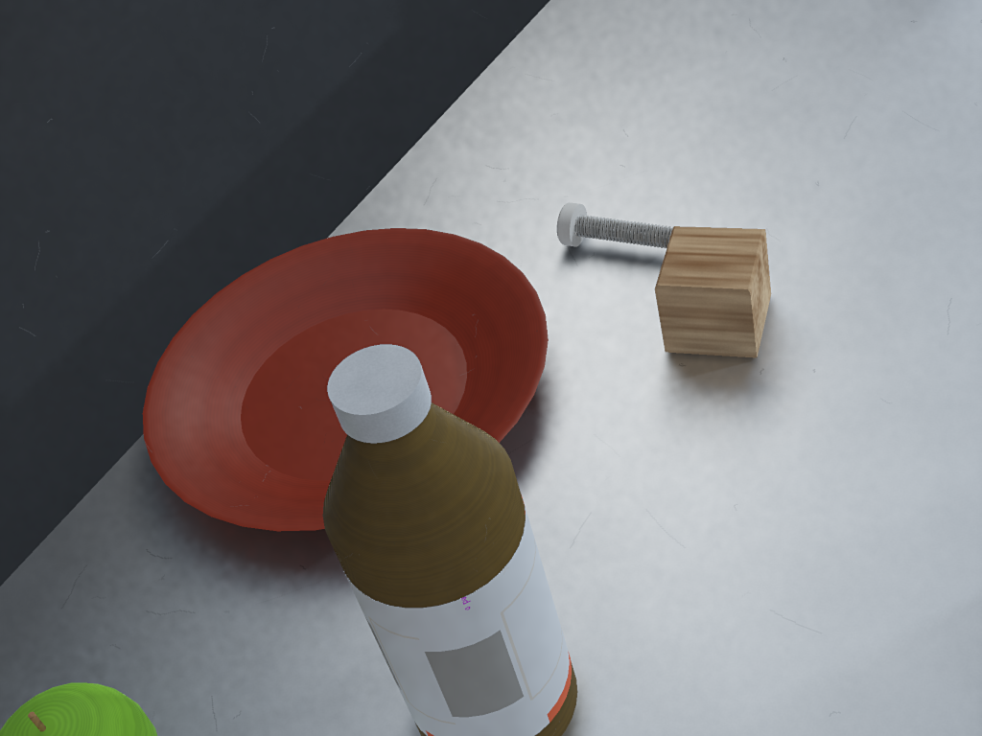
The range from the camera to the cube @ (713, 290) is sixty-three centimetres.
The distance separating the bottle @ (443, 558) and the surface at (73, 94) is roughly fifty-two centimetres.
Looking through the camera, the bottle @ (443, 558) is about forty-four centimetres away.
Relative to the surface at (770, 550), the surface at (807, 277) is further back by eleven centimetres.
